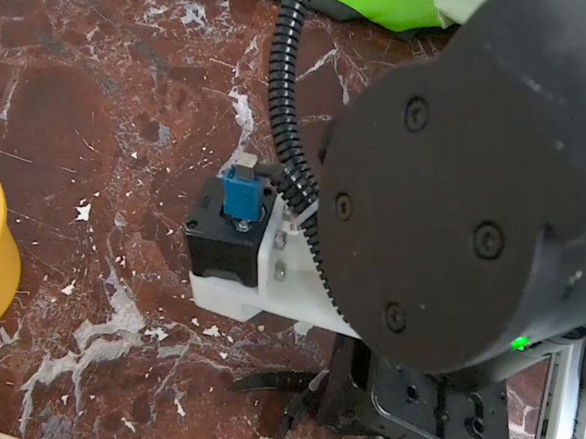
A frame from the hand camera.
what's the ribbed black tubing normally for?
It's normally used to bundle and protect cables.

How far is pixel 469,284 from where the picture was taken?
9.0 cm

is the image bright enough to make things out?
Yes, it's lit well enough to see things clearly, though a bit soft.

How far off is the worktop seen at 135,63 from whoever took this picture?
39.7 cm

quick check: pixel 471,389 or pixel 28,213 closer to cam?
pixel 471,389

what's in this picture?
A dark robot arm section with a small black module on a white bracket, a blue connector plugged in and ribbed black cable conduit, above a reddish-brown marbled surface.

